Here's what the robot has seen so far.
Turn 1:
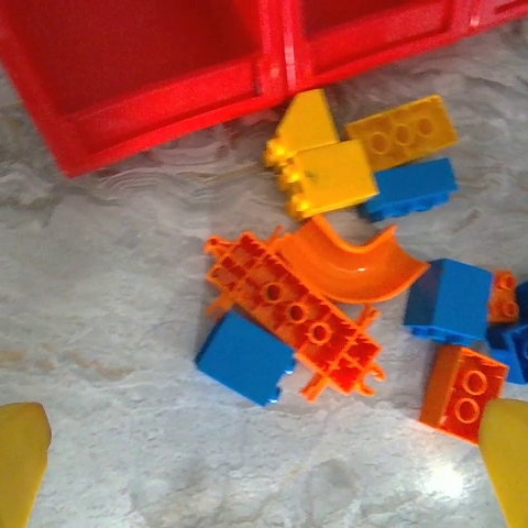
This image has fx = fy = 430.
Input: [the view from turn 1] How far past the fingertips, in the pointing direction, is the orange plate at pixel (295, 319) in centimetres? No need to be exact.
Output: 12 cm
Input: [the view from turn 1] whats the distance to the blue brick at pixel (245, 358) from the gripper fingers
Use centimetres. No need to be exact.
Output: 11 cm
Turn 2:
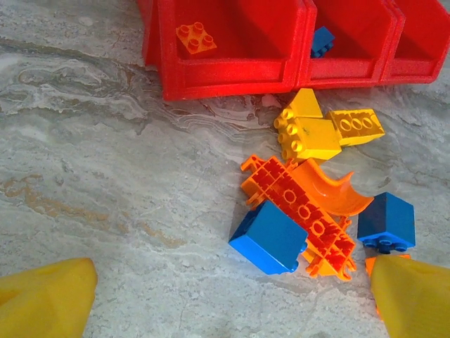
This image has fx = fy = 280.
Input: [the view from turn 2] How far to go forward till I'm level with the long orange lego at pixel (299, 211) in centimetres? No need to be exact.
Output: 11 cm
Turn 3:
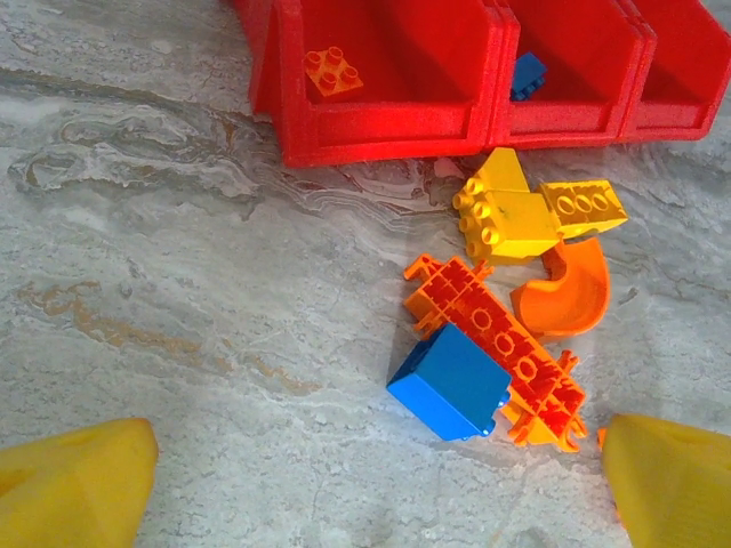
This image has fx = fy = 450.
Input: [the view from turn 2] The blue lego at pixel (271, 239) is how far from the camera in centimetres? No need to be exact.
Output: 18 cm
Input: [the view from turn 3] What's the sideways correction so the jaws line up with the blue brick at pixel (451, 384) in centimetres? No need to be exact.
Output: Right 3 cm
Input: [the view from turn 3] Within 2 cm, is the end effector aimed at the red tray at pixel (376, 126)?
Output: No
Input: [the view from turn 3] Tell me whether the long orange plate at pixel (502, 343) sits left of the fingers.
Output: No
